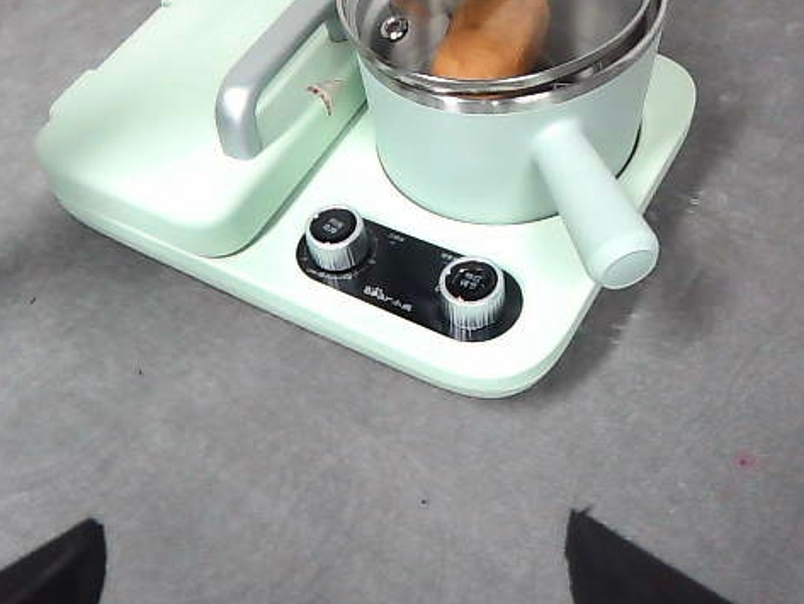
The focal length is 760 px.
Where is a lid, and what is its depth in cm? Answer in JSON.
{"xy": [398, 4], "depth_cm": 40.3}
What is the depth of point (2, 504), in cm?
45.2
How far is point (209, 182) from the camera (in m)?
0.440
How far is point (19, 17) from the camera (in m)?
0.720
